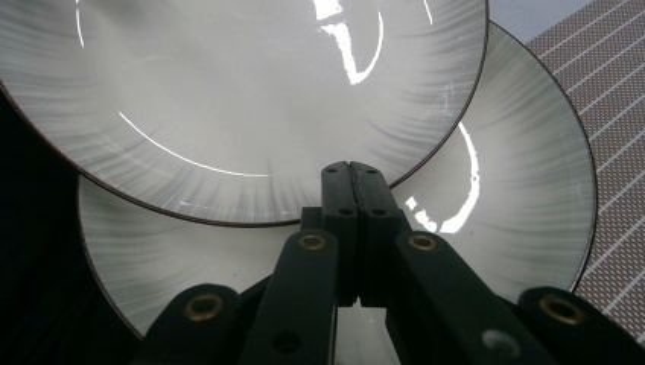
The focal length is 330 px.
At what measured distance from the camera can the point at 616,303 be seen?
12.6cm

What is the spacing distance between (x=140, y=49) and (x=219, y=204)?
8.0cm

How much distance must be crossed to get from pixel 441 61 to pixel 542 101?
4.3cm

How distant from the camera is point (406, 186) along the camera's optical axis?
0.427 feet

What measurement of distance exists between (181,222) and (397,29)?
0.439 ft

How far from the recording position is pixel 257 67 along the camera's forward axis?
16.3cm

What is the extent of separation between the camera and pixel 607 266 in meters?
0.13

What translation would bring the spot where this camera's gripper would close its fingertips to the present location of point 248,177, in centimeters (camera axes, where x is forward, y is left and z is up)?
(2.3, 3.9, 0.9)

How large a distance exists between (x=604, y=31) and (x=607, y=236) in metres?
0.14

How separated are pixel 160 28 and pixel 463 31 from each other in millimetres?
134

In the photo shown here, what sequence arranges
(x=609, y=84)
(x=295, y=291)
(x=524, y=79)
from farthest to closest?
(x=609, y=84) → (x=524, y=79) → (x=295, y=291)

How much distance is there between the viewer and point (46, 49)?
11.3 centimetres

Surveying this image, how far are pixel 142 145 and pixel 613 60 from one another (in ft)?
0.81

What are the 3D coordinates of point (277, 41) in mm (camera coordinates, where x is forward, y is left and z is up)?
(167, 22, 71)

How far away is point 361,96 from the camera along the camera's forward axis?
0.520ft

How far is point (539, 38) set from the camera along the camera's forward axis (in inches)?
7.68

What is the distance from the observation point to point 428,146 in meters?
0.13

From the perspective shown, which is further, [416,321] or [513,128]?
[513,128]

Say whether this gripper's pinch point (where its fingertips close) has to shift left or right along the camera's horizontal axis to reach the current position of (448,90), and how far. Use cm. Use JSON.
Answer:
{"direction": "right", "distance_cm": 4.4}

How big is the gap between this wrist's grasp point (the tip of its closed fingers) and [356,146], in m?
0.04

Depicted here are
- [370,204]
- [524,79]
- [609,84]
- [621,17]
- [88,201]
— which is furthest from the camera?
[621,17]

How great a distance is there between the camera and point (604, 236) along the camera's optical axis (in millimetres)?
138

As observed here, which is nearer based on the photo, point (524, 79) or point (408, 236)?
point (408, 236)

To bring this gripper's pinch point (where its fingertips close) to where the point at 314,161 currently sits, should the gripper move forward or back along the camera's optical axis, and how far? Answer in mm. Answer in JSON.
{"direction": "forward", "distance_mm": 28}

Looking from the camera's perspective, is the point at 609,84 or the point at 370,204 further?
the point at 609,84

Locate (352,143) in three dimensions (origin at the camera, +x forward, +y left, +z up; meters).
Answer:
(0.143, -0.013, 0.017)

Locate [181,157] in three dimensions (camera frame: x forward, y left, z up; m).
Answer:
(0.135, 0.057, 0.010)
